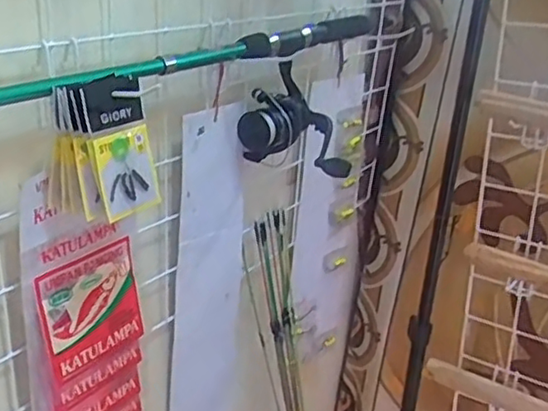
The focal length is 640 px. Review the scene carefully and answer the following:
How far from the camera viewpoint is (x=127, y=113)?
1.464 ft

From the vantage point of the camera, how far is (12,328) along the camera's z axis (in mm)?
489

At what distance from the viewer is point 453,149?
0.695 meters

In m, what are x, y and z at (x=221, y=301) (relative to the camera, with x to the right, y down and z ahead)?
(-0.058, 0.105, 0.698)

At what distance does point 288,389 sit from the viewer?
814 millimetres

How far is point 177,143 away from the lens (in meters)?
0.587

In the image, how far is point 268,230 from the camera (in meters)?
0.751

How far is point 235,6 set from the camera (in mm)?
622

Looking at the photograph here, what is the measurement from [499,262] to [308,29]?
32.6 centimetres

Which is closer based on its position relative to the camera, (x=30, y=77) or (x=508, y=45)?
(x=30, y=77)

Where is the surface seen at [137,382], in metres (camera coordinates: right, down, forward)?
(-0.130, 0.169, 0.601)

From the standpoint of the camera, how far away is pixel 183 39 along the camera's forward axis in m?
0.571

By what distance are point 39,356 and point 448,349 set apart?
0.632 m

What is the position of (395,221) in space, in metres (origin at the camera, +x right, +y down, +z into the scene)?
(0.179, 0.024, 0.944)

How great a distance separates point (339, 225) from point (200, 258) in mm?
267

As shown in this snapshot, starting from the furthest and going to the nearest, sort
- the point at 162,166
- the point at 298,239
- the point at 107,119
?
the point at 298,239 > the point at 162,166 > the point at 107,119

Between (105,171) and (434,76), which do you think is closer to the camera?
(105,171)

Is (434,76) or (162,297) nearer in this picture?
(162,297)

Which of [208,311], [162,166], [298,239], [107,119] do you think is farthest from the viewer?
[298,239]

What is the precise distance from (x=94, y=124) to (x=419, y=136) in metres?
0.582

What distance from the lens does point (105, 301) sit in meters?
0.537

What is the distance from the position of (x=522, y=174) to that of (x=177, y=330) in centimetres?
48.0

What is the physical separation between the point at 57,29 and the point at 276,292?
0.429 metres
